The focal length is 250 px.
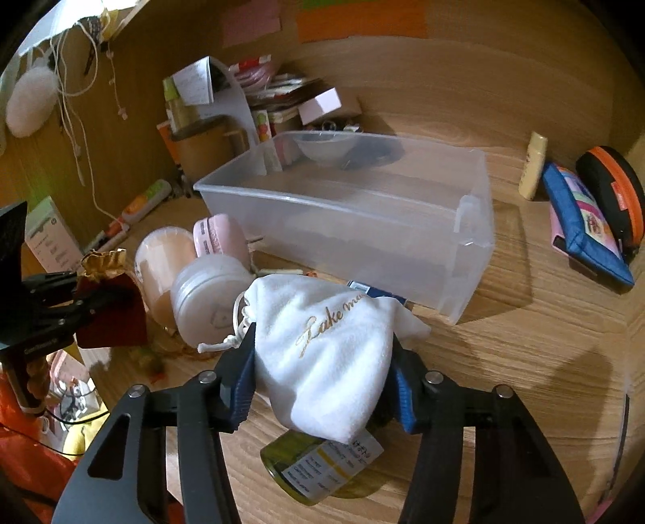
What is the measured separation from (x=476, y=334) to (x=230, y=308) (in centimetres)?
16.9

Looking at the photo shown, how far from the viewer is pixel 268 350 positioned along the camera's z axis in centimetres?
9.2

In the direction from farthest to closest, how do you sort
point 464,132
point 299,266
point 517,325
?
point 464,132 → point 299,266 → point 517,325

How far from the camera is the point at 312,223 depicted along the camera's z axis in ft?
0.571

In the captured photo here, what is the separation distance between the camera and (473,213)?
21.4cm

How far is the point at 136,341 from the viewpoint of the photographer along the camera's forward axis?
163 millimetres

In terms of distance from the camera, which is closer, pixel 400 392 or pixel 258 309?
pixel 400 392

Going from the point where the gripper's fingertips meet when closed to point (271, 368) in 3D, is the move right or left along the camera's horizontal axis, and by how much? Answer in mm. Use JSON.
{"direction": "left", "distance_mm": 19}

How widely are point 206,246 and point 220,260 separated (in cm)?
4.2

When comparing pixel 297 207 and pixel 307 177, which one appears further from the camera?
pixel 307 177

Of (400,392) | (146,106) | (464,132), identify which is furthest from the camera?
(146,106)

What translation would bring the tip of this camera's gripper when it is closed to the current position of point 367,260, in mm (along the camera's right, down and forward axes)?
(33, -42, 44)

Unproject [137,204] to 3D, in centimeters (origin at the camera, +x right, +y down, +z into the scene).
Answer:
(-32.2, -11.4, 34.8)

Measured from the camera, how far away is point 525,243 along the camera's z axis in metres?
0.204

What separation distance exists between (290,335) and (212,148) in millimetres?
325

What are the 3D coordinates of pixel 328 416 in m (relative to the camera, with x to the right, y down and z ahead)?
(0.004, 0.052, 0.076)

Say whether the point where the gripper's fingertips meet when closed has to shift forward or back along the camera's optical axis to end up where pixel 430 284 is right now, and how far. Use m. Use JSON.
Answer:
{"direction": "forward", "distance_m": 0.025}

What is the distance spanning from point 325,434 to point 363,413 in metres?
0.016

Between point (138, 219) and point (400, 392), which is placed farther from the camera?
point (138, 219)

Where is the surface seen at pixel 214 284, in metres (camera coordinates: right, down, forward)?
(-0.057, 0.009, 0.129)

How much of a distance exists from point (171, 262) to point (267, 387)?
0.132 meters

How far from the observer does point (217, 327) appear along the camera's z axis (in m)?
0.139

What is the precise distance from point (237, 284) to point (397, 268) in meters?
0.102

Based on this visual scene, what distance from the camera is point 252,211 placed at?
20.2 centimetres

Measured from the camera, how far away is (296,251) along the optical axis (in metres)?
0.212

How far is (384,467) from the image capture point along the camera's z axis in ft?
0.339

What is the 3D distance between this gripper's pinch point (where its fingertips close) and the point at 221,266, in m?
0.069
